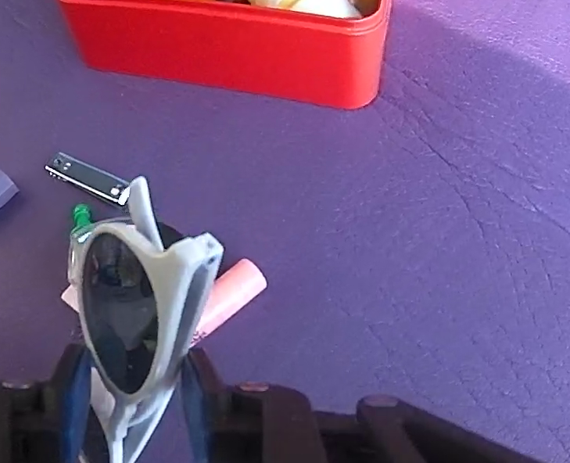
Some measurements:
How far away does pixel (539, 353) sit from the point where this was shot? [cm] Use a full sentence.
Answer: Pixel (539, 353) lies at roughly 25.2 cm from the camera.
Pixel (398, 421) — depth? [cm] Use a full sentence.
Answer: The distance between the lens and pixel (398, 421) is 8.8 cm.
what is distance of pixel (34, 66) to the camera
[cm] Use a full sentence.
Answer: From the lens, pixel (34, 66) is about 34.1 cm away.
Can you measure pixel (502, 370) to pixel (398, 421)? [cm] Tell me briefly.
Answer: Straight-line distance, pixel (502, 370) to pixel (398, 421): 18.4 cm.
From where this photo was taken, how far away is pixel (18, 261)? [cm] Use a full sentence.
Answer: From where the picture was taken, pixel (18, 261) is about 27.6 cm away.
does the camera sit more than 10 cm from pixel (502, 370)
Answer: Yes.
